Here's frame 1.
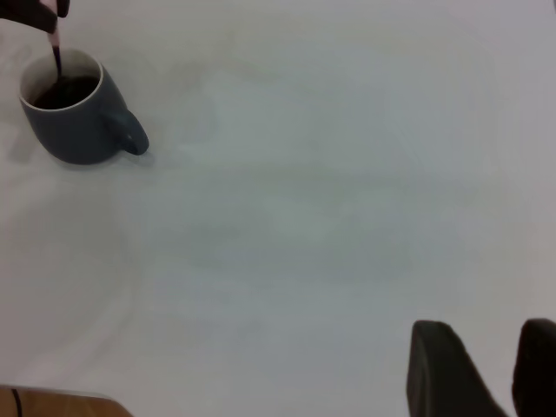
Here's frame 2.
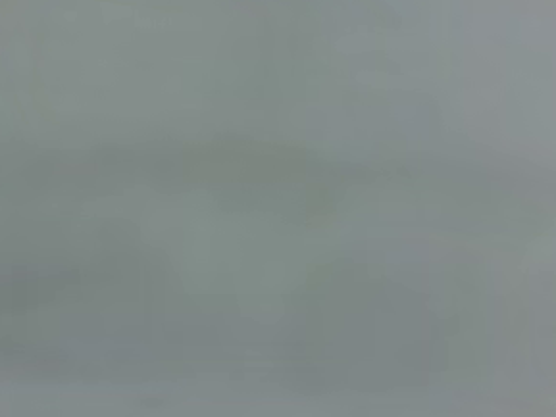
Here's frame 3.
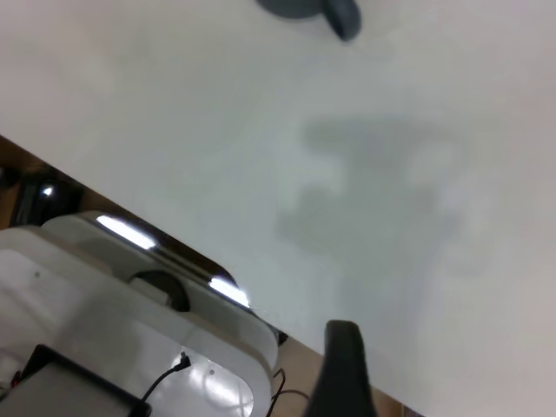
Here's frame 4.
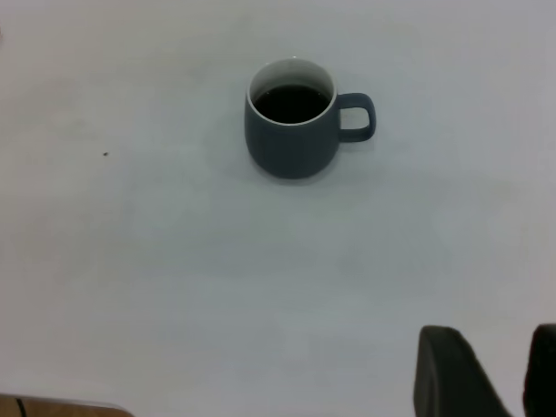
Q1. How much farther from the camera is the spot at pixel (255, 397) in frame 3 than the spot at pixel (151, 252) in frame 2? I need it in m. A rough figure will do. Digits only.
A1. 0.34

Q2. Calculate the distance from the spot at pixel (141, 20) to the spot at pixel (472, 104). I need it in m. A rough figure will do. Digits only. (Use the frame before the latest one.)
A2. 0.31

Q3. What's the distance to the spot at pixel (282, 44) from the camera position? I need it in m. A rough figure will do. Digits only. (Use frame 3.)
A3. 0.49

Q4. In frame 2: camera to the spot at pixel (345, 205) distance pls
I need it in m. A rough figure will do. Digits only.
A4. 0.57

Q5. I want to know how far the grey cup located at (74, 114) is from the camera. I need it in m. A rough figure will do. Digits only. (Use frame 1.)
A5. 0.50

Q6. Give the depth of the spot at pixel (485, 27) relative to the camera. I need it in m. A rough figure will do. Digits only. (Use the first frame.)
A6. 0.69

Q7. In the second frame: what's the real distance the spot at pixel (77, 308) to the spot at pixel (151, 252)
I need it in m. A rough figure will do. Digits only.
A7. 0.04

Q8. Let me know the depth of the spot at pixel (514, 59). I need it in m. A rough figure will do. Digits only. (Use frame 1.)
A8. 0.66

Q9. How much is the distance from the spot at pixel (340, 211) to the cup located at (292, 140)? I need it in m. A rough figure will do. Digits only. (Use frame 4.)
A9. 0.10

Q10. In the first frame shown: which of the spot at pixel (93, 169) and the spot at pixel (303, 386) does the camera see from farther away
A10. spot at pixel (93, 169)

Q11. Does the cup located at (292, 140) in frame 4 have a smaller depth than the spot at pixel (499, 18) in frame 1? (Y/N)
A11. Y

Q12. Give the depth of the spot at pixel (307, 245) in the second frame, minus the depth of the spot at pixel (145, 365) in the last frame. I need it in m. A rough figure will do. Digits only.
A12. 0.08

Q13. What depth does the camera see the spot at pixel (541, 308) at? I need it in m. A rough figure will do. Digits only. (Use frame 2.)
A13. 0.55

